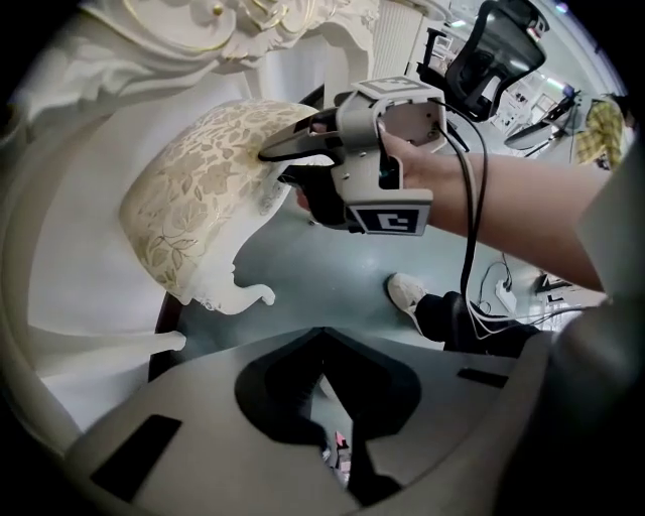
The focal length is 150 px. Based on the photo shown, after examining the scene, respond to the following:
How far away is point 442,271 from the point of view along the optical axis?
650mm

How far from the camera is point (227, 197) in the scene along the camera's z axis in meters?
0.14

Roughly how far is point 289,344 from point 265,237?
1.713 feet

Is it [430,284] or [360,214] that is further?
[430,284]

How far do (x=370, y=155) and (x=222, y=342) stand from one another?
2.061 feet

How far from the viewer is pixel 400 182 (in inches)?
3.69

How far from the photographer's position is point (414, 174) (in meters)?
0.11

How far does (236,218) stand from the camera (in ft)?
0.54

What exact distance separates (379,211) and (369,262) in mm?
520

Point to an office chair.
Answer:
(493, 51)

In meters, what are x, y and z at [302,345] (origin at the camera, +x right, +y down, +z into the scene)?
(-0.011, 0.053, 0.083)

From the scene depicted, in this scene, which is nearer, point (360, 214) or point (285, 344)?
point (285, 344)

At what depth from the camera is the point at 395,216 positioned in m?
0.10

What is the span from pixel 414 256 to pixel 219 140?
0.76 m

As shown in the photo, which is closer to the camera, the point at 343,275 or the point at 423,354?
the point at 423,354

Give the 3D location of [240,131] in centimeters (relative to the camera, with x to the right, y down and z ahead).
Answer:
(-10.5, -16.3, 15.1)

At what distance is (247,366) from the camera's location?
0.06 m

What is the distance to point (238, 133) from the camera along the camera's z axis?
15.0cm
